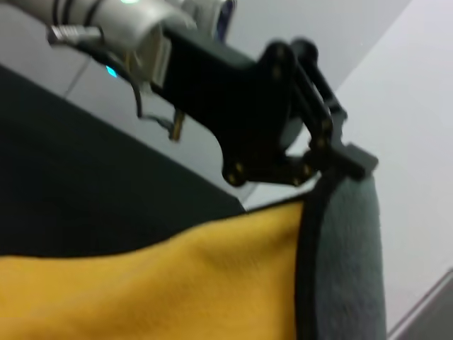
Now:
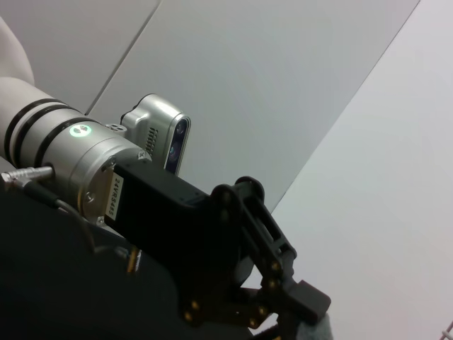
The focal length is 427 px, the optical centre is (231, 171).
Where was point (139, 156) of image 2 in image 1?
[187, 26]
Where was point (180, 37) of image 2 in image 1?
out of view
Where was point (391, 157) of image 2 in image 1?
[435, 74]
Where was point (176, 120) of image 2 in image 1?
[221, 0]
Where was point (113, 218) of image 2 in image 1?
[160, 84]
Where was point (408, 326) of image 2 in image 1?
[433, 239]
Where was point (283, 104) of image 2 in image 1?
[325, 13]
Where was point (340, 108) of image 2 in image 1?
[385, 21]
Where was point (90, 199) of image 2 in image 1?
[139, 64]
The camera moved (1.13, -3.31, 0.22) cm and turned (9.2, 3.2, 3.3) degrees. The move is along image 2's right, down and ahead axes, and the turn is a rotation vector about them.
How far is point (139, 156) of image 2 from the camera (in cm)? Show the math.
Same point in image 1: (187, 26)
Lens distortion: small
With the camera's turn undone = (187, 26) rotated by (-9.2, -3.2, -3.3) degrees = (159, 102)
Shift in y = 102 - 156 = -54 px
Pixels from centre = 102 - 171 = -69 px
Depth = (focal length * move down - pixels from centre * move ahead) / shift = (427 * (-3.31) - (-69) * 0.22) / (-54) = (-1413.37 - (-15.18)) / (-54) = -1398.19 / (-54) = 25.9 cm
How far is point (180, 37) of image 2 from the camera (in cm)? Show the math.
Same point in image 1: out of view, so can't triangulate
Depth by eye ~ 63.2 cm
